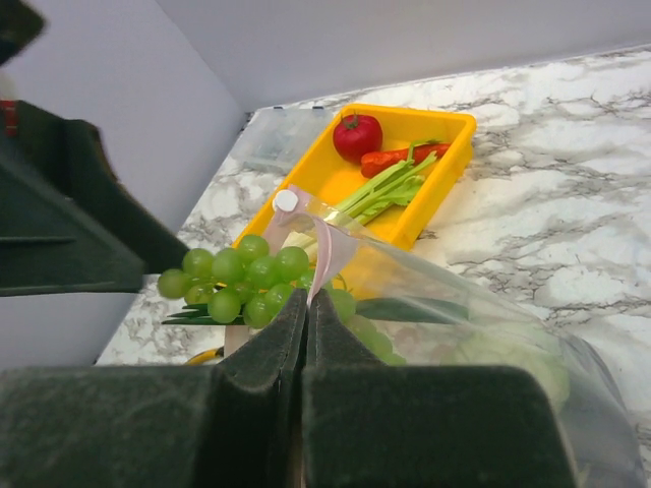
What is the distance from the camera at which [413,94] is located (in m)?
0.712

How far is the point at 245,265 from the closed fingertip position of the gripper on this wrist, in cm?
8.8

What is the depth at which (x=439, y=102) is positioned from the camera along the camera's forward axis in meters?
0.666

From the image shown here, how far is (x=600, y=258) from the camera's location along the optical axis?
1.342 feet

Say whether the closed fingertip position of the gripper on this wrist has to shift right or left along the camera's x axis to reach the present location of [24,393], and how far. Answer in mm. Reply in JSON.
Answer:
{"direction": "left", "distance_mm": 19}

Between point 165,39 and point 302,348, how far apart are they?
0.934 meters

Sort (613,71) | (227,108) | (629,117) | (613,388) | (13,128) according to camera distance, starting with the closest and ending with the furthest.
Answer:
(13,128) → (613,388) → (629,117) → (613,71) → (227,108)

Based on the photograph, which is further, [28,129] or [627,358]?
[627,358]

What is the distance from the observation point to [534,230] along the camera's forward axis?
18.14 inches

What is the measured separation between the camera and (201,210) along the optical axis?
0.833m

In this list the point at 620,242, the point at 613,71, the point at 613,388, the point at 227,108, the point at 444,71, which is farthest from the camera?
the point at 227,108

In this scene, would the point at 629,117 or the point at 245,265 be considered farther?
the point at 629,117

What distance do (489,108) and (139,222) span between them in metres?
0.546

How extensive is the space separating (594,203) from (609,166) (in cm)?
5.6

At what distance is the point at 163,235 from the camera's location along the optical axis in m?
0.247

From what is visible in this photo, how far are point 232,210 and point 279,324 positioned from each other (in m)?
0.699

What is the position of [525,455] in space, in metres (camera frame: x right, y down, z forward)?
(0.015, 0.016, 0.029)

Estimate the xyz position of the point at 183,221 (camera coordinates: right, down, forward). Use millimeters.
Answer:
(-326, -56, 898)

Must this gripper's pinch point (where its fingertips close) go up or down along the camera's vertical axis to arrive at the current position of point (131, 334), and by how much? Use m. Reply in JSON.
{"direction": "down", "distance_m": 0.141}

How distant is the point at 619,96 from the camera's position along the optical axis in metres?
0.506

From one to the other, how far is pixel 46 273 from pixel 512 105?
0.612 meters

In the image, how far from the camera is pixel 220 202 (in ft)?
2.684

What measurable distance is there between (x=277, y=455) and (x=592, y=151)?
0.554 metres

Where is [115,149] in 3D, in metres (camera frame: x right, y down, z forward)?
(-0.414, -0.187, 0.770)

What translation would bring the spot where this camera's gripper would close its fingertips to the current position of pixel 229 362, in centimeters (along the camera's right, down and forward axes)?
(-1.4, 0.4, -6.7)

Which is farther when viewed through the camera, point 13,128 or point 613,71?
point 613,71

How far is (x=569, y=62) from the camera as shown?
57.9 cm
